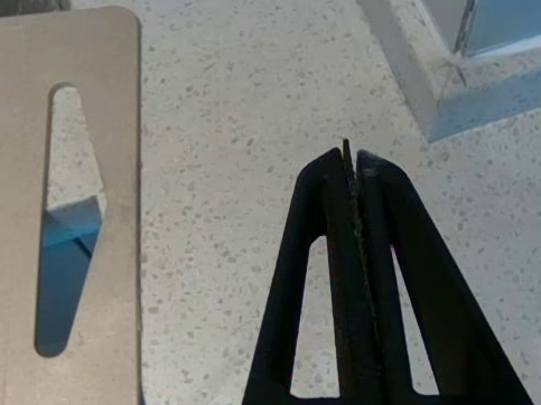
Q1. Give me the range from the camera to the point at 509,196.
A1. Approx. 0.357 m

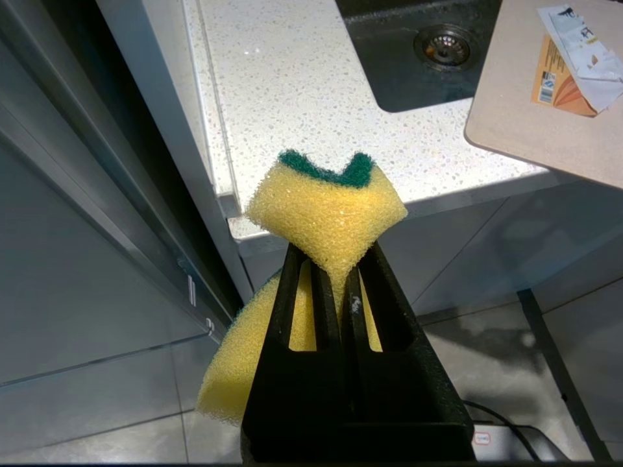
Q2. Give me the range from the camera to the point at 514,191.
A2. Approx. 0.406 m

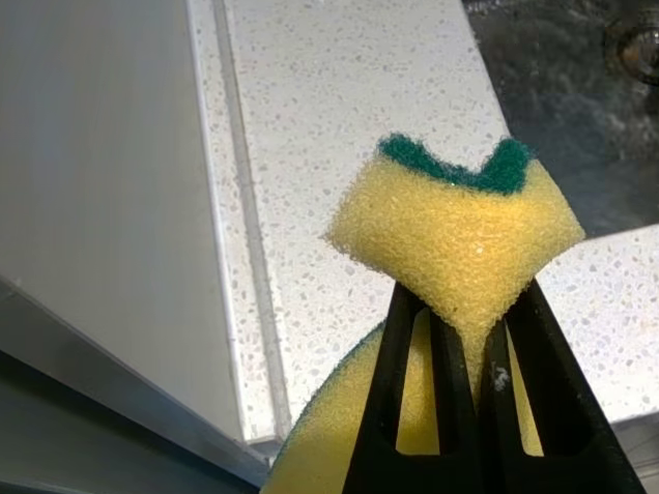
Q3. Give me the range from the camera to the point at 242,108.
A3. Approx. 0.414 m

